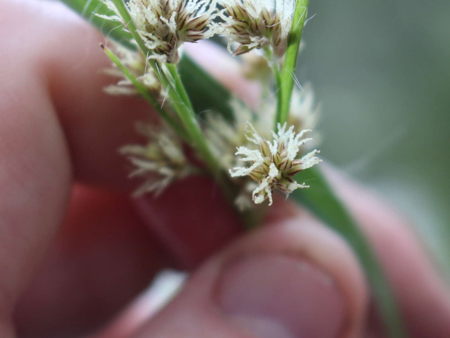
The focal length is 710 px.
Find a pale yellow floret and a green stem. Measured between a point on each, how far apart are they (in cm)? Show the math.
Pale yellow floret: at (274, 161), depth ≈ 7.1 cm
Green stem: at (148, 95), depth ≈ 7.8 cm
Offset across the image ≈ 1.6 cm
Depth offset = 7.8 - 7.1 = 0.7 cm
Total distance = sqrt(offset across the image^2 + depth offset^2) = sqrt(1.6^2 + 0.7^2) = 1.7 cm
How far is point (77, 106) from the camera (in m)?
0.108
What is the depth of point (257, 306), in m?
0.117
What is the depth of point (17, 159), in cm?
9.6
